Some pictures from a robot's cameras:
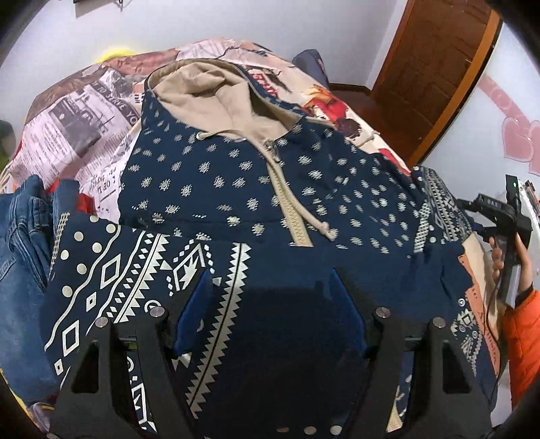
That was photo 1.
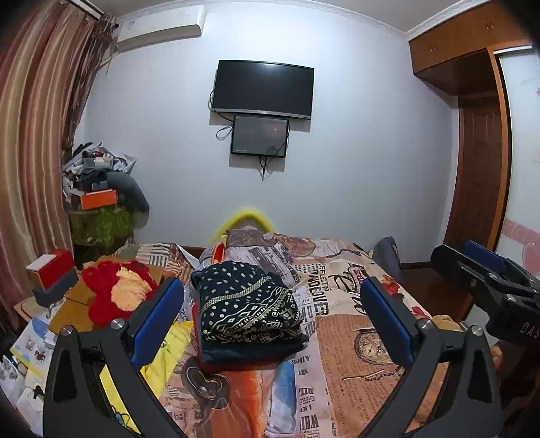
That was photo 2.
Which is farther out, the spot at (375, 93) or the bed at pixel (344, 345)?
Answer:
The spot at (375, 93).
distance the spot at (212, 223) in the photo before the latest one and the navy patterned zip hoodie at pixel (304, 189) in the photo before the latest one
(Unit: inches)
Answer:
3.7 in.
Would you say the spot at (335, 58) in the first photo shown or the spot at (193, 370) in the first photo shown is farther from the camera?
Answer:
The spot at (335, 58) in the first photo shown.
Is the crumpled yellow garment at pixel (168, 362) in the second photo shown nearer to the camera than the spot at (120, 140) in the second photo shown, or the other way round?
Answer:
The crumpled yellow garment at pixel (168, 362) in the second photo shown.
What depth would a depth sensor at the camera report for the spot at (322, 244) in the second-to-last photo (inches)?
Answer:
7.0 in.
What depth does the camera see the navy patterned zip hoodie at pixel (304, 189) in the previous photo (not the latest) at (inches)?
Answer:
7.9 in.
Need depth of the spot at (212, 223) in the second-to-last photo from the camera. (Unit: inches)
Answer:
6.3 in.
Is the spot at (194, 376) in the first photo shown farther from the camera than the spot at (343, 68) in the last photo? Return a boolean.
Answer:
False
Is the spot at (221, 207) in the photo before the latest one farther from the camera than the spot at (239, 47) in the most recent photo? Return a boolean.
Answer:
False
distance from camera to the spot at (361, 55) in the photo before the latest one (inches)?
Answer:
49.8 in.
